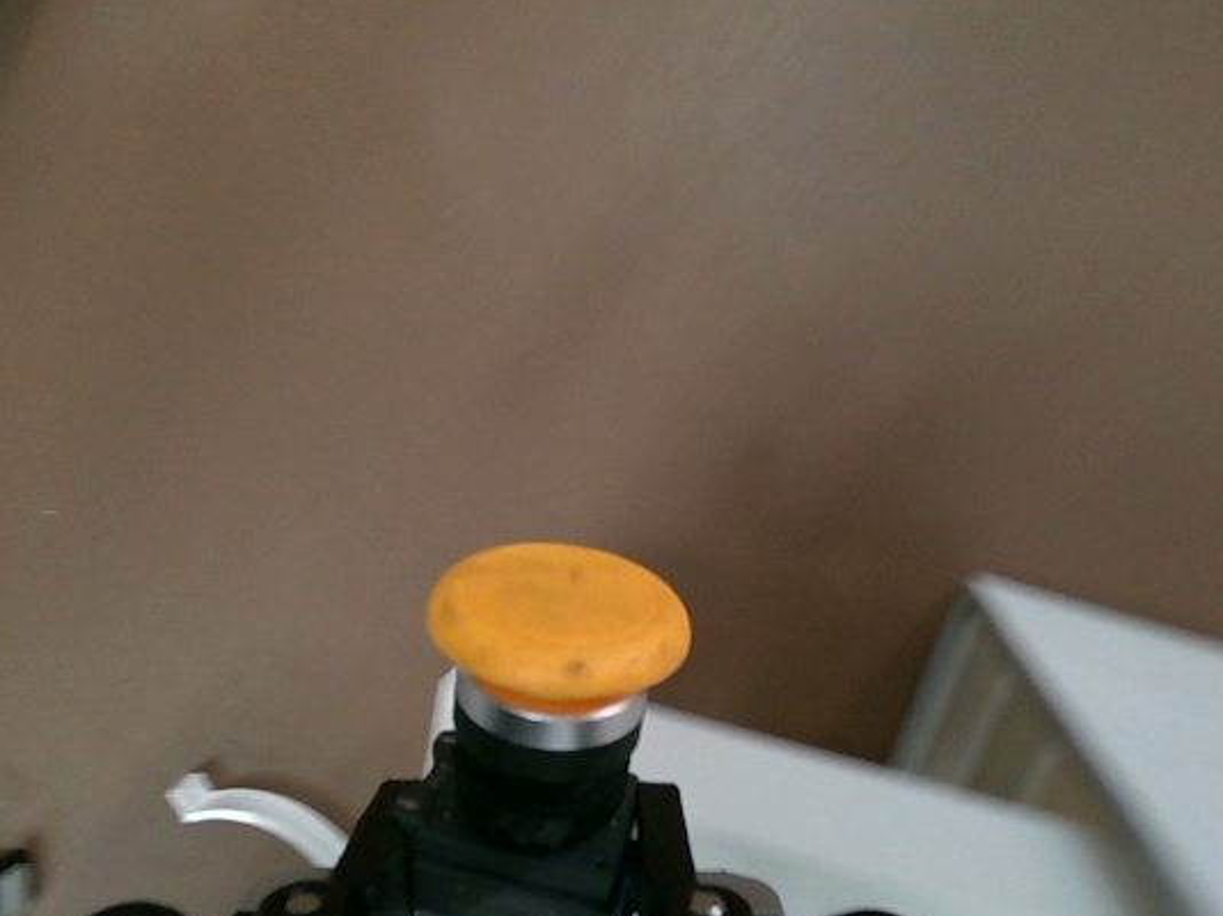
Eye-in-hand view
(1) Does a 5.5 centimeters opening suffice to grasp the orange cap across its width?
Solution: yes
(2) From this vantage point, how far off is the orange cap (cm)? Tell me briefly.
Solution: The camera sees the orange cap at a depth of 12.5 centimeters.
